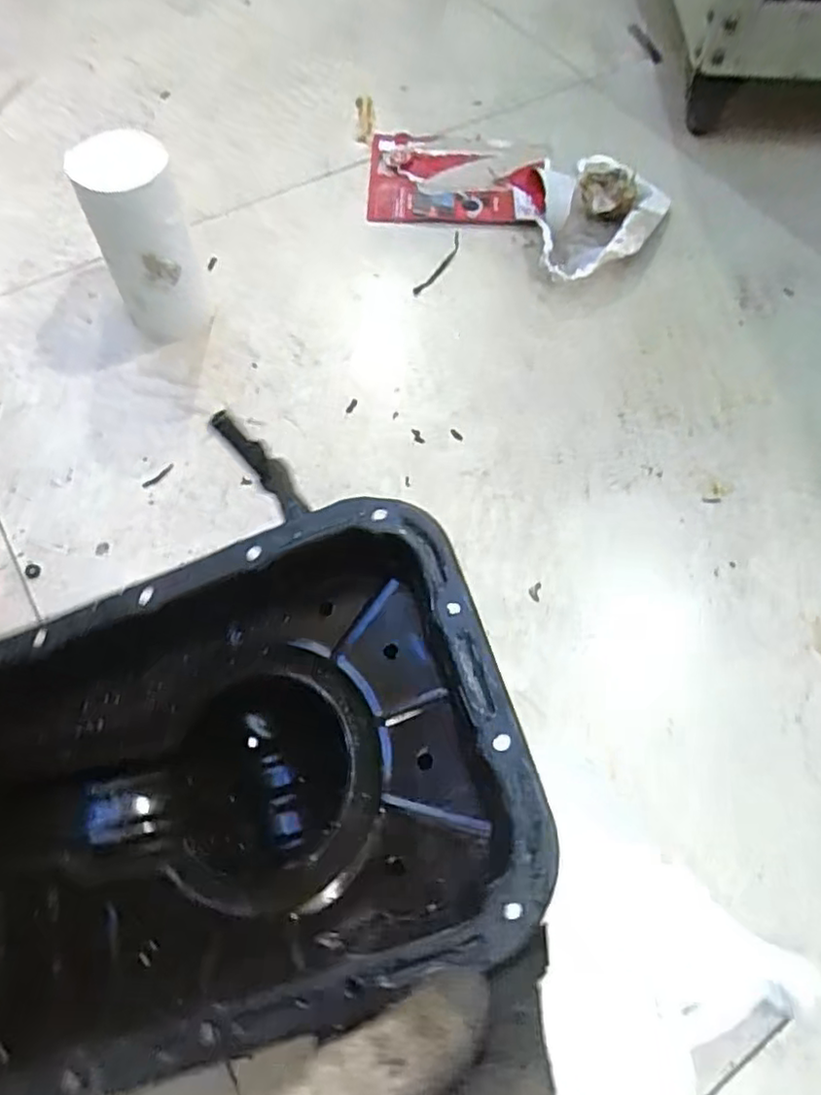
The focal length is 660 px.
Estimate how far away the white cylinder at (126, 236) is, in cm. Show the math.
Edge pixels: (101, 132), (194, 334)
Real size ≈ 18.1 cm
Size in pixels = √((194 - 101)² + (334 - 132)²) = 222 px
Depth = focal length × real size / size in pixels = 660 × 18.1 / 222 = 53.8 cm
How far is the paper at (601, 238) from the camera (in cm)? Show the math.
Edge pixels: (538, 218), (665, 218)
Real size ≈ 13.1 cm
Size in pixels = 665 - 538 = 127 px
Depth = focal length × real size / size in pixels = 660 × 13.1 / 127 = 68.1 cm
